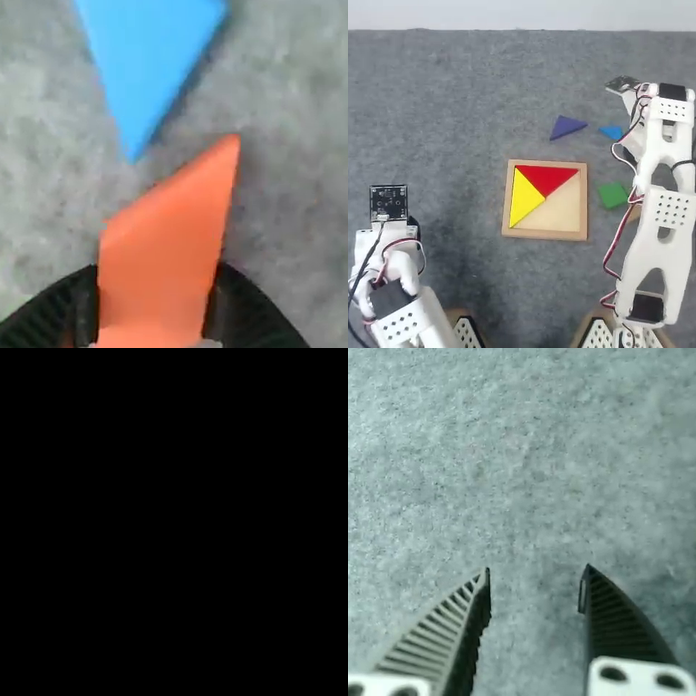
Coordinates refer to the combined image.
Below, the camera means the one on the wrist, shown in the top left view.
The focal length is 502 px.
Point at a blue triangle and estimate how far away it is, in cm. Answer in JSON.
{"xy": [143, 22], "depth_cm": 8.2}
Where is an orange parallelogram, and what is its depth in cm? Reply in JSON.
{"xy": [165, 249], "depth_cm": 10.5}
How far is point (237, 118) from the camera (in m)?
0.094
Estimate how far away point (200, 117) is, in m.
0.095
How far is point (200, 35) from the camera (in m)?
0.082
